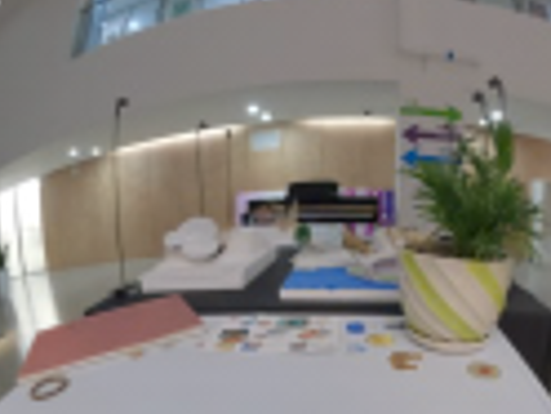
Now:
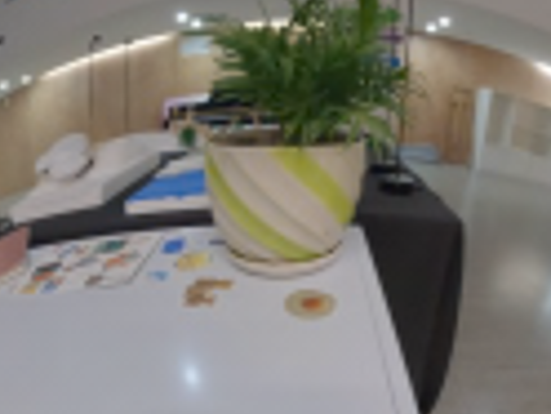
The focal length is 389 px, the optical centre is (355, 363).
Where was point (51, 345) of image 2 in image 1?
[286, 388]
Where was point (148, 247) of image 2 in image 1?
[334, 326]
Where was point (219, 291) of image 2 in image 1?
[416, 361]
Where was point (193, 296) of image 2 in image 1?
[397, 363]
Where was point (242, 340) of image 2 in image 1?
[451, 392]
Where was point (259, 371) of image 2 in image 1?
[473, 409]
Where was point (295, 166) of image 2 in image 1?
[480, 276]
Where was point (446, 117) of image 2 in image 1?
hidden
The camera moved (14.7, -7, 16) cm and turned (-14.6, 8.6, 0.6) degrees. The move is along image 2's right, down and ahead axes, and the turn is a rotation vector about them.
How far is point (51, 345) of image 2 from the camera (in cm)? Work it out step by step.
Match in image 1: (286, 388)
Lens distortion: too large to triangulate
Depth ≈ 29.9 cm
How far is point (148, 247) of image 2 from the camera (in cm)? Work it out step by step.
Match in image 1: (334, 326)
Lens distortion: too large to triangulate
Depth ≈ 47.0 cm
